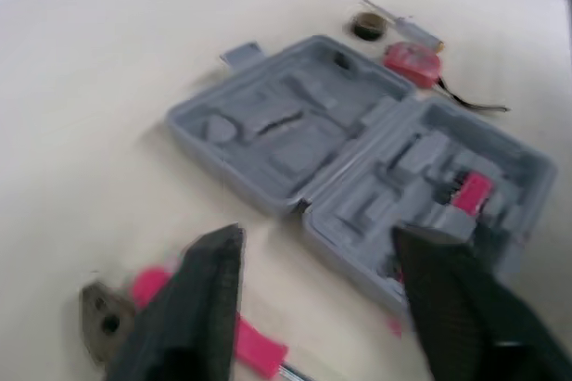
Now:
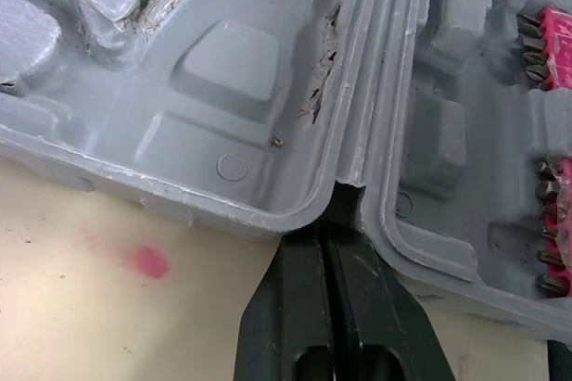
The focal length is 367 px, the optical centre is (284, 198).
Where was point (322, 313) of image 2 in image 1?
on the gripper
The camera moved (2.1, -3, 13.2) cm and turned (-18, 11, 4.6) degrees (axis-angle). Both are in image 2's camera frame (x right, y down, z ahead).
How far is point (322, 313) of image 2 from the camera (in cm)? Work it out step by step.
In image 1: it moves with the camera, so can't triangulate
Estimated depth ≈ 6.0 cm
